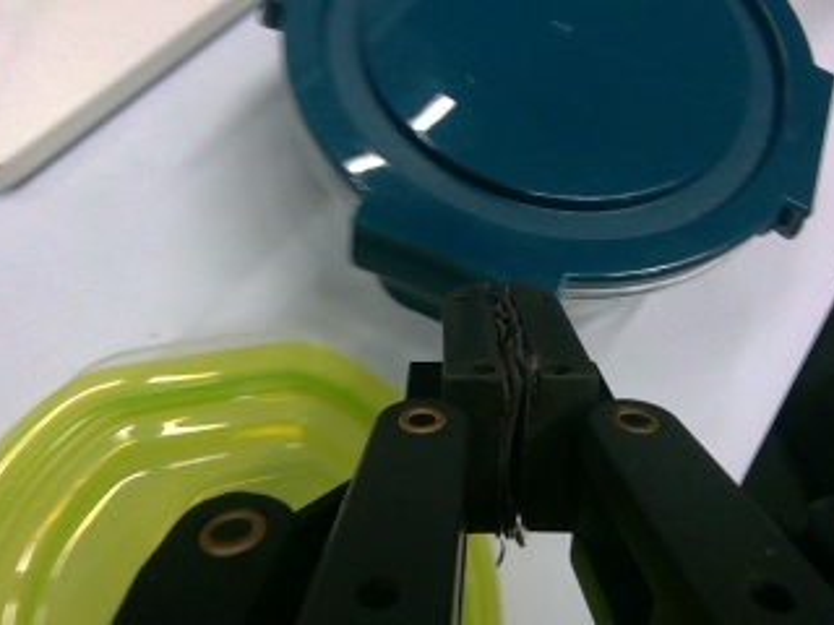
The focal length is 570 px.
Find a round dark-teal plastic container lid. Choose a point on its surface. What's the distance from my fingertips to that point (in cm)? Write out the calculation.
Where the fingertips would meet: at (494, 345), depth ≈ 11.2 cm
Round dark-teal plastic container lid: at (572, 141), depth ≈ 13.6 cm
Ahead = object depth - fingertip depth = 13.6 - 11.2 = 2.4 cm
Right of the fingertips ≈ 2.1 cm
Down from the fingertips ≈ -4.8 cm
Straight-line distance = √(ahead² + right² + down²) = √(2.4² + 2.1² + (-4.8)²) = 5.8 cm
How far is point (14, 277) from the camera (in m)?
0.18
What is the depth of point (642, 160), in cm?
13.6
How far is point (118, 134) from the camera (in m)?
0.20
